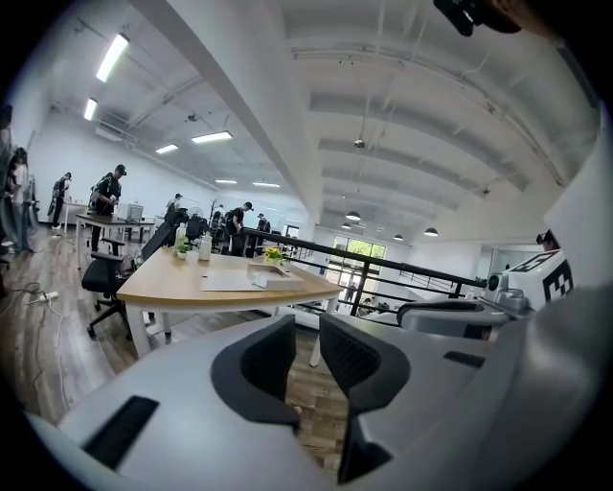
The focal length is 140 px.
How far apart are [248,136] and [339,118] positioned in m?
2.416

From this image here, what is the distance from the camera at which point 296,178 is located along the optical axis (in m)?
2.790

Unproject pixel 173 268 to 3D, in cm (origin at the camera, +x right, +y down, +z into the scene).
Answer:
(-67.5, 11.3, 57.3)

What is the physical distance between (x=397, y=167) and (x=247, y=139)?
14.289 ft

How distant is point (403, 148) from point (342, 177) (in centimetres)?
231.7

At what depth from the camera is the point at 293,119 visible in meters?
1.930

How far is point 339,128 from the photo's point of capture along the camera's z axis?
275.7cm

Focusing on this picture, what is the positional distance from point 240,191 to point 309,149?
399.9 cm

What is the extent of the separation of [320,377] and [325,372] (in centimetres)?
7.5

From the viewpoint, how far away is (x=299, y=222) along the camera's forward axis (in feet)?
19.388

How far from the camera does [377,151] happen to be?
10.531 feet

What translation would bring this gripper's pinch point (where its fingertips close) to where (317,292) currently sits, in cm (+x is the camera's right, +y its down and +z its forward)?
(5.1, 22.1, 72.2)

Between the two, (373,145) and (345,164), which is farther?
(345,164)

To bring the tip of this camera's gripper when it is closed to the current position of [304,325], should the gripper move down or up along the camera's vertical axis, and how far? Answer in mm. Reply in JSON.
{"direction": "down", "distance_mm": 909}

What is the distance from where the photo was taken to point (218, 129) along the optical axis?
9.488ft

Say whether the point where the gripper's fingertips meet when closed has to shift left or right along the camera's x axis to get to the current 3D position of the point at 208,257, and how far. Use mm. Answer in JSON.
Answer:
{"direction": "left", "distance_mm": 693}

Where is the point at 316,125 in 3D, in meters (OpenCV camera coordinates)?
(0.210, -2.821, 2.799)

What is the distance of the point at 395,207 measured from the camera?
17.927 feet

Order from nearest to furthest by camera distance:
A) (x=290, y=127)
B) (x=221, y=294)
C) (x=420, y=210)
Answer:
(x=221, y=294), (x=290, y=127), (x=420, y=210)

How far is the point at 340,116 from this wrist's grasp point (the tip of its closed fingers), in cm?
361.3

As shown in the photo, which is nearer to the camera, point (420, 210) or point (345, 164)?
point (345, 164)

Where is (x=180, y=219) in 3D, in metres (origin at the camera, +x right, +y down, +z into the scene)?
(-1.175, -0.247, 1.075)

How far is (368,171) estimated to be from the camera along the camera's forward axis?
4.197m

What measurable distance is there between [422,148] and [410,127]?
1080mm

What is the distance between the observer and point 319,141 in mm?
3437

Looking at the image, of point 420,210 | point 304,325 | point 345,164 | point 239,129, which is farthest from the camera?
point 420,210

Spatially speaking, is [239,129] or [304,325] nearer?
[304,325]
